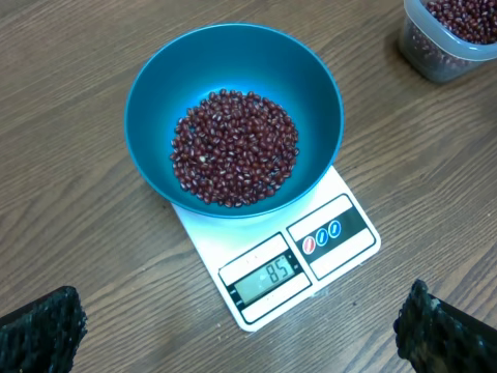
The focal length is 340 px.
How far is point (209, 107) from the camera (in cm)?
32.3
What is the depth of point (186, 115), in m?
0.324
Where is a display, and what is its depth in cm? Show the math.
Location: (254, 285)
Edge pixels: (240, 294), (289, 263)
Size in the image = sqrt((289 - 240)**2 + (294 - 263)**2) = 58 px
Physical size ~ 5.2 cm
Distance = focal length * physical size / size in the image = 340 * 5.2 / 58 = 30.5 cm
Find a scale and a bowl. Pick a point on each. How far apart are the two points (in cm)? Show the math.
Scale: at (274, 255), depth ~ 30.8 cm
Bowl: at (242, 57), depth ~ 31.1 cm
Difference in the image plane ~ 18.4 cm
Depth difference = 31.1 - 30.8 = 0.3 cm
Total distance = sqrt(difference in the image plane**2 + depth difference**2) = sqrt(18.4**2 + 0.3**2) = 18.4 cm
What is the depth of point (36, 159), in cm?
36.1
